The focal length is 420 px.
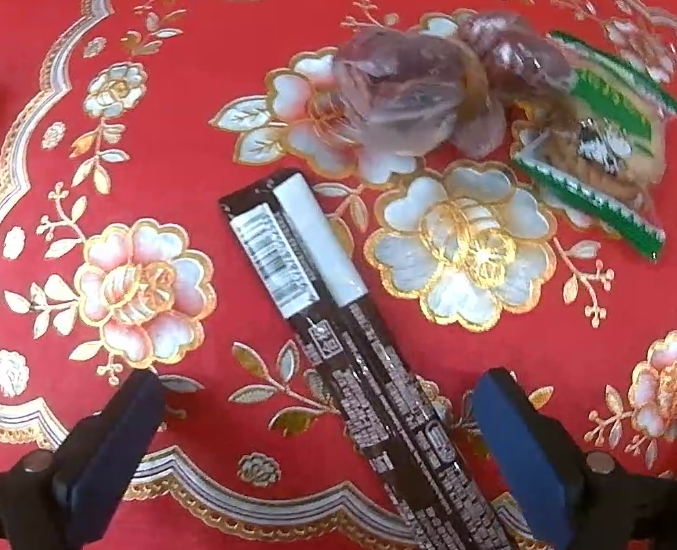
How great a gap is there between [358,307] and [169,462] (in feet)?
0.239

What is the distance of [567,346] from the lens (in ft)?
0.398

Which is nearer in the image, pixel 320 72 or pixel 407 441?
pixel 407 441

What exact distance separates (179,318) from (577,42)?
0.171m

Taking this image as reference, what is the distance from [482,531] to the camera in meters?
0.104

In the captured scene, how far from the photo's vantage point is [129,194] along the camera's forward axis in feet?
0.410

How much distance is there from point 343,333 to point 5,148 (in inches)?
6.09

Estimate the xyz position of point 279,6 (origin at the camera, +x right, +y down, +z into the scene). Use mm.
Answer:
(-23, -108, 143)

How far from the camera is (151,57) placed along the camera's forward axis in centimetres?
13.7

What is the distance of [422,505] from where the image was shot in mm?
105

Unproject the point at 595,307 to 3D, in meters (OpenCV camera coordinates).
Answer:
(0.088, 0.012, 0.124)

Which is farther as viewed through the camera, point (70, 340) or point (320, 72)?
point (320, 72)

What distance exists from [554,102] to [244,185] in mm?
103

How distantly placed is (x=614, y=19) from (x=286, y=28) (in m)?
0.172

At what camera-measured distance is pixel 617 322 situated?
0.123m

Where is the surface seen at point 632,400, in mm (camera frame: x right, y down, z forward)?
(104, 45, 118)

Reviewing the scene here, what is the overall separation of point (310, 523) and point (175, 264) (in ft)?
0.289

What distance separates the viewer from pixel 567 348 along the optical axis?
0.121m

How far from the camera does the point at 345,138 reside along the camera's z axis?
0.432ft

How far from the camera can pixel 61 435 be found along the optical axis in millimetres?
108
